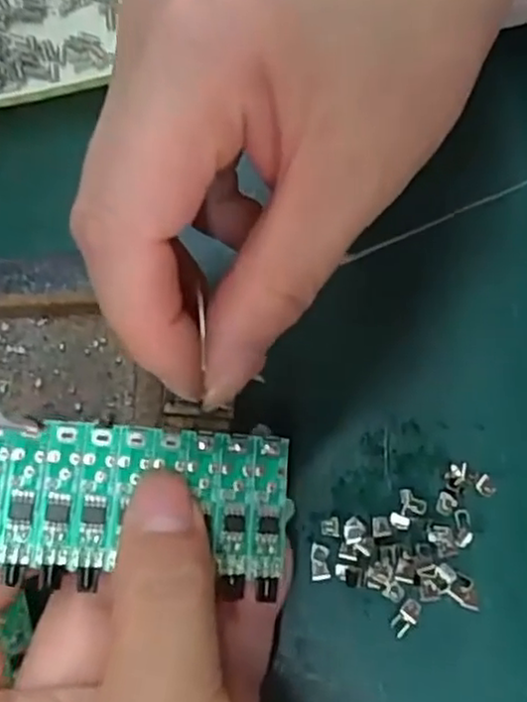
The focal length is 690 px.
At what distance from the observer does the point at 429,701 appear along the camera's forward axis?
0.195 m

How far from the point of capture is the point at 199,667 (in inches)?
4.99

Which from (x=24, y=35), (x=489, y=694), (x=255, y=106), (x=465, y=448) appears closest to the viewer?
(x=255, y=106)

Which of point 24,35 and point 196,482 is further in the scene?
point 24,35

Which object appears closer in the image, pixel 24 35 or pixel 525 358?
pixel 525 358

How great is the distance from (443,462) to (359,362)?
0.039 metres

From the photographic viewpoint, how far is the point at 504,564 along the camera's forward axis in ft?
0.672

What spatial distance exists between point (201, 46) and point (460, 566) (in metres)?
0.157

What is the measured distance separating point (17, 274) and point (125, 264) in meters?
0.119

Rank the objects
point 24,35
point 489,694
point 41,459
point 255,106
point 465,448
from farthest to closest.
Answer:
1. point 24,35
2. point 465,448
3. point 489,694
4. point 41,459
5. point 255,106

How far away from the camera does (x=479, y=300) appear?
0.763ft

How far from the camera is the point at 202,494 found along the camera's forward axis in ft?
0.543

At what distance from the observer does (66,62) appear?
0.887 feet

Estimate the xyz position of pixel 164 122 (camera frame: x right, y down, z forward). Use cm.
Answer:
(-1.7, -4.0, 11.9)

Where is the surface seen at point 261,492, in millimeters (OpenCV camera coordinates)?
(-1, 33, 168)

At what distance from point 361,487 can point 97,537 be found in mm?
87

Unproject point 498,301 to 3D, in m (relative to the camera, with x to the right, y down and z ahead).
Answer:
(0.078, -0.017, 0.233)

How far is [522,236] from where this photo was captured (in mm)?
236

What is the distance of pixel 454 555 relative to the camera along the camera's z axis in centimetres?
20.4

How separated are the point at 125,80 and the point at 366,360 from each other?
12.8 centimetres

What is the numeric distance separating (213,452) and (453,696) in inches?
3.77

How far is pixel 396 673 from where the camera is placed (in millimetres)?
197

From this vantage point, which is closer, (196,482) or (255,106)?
(255,106)
